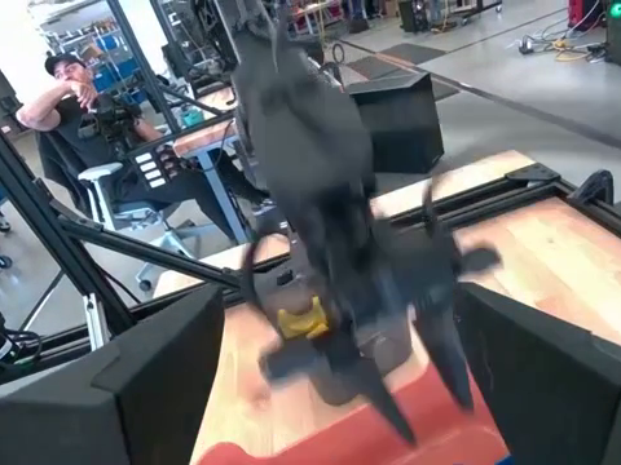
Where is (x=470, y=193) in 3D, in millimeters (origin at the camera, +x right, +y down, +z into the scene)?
(265, -66, 689)

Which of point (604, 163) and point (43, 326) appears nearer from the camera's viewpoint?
point (604, 163)

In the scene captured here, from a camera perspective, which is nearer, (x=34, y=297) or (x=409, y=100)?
(x=409, y=100)

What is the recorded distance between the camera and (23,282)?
3.185 m

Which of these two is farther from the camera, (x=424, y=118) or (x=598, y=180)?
(x=424, y=118)

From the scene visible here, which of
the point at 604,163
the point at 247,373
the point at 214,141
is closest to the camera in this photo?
the point at 247,373

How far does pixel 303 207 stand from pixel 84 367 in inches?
6.99

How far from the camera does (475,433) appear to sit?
1.237 feet

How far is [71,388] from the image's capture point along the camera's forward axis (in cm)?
5.6

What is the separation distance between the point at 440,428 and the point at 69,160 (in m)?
1.945

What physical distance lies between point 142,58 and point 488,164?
164.2 cm

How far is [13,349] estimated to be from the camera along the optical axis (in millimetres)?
714

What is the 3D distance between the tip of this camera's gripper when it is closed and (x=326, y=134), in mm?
138

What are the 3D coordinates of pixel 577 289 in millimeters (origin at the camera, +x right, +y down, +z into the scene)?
(312, 67, 482)

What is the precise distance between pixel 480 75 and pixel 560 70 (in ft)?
2.288

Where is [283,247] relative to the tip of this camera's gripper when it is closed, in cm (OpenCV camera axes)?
(-5.8, 0.9, 64.7)

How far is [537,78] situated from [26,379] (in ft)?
12.744

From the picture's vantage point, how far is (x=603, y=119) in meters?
2.500

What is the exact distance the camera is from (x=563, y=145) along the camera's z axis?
2410 mm

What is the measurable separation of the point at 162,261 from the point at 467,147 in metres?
2.561

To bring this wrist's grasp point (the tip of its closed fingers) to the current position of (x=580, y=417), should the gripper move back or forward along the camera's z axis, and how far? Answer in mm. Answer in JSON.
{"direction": "back", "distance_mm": 45}

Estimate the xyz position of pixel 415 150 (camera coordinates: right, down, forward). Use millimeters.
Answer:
(640, -501, 2520)

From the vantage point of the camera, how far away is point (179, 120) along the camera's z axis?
2.005 meters

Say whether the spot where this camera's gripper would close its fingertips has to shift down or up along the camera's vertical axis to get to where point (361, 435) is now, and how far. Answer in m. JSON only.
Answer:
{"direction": "down", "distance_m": 0.162}

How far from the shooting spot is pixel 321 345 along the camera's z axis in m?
0.260

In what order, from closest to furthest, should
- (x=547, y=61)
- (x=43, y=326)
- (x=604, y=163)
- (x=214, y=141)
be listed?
(x=214, y=141), (x=604, y=163), (x=43, y=326), (x=547, y=61)

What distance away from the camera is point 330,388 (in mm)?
449
